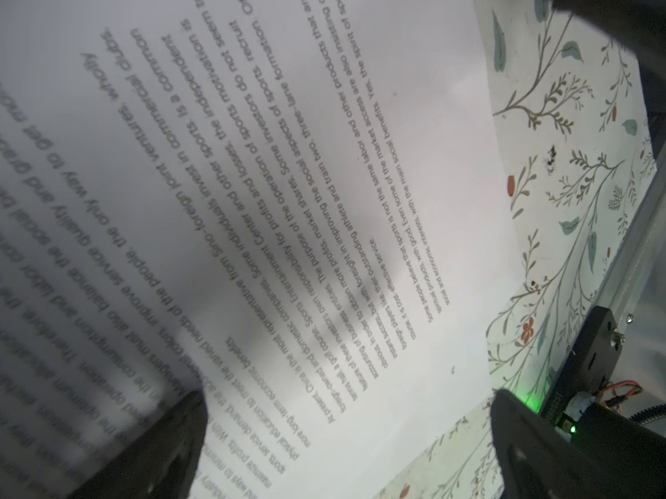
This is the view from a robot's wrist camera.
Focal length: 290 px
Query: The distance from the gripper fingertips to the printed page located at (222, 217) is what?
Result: Straight-line range from the fingertips to the printed page located at (222, 217): 70mm.
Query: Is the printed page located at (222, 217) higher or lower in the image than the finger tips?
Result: In the image, the printed page located at (222, 217) appears higher than the finger tips.
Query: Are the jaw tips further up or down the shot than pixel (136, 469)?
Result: The jaw tips are further up in the shot.
